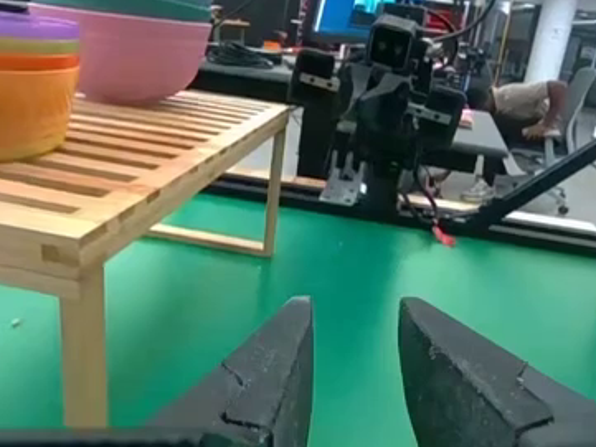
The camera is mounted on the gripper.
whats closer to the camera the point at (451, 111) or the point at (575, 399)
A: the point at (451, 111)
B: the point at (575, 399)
B

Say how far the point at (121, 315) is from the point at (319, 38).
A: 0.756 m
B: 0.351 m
A

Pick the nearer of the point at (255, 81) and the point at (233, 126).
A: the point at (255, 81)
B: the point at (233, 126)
B

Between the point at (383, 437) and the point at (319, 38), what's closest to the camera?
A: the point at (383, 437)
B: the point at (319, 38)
A

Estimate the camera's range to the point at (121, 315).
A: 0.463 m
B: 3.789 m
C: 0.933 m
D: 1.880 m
A

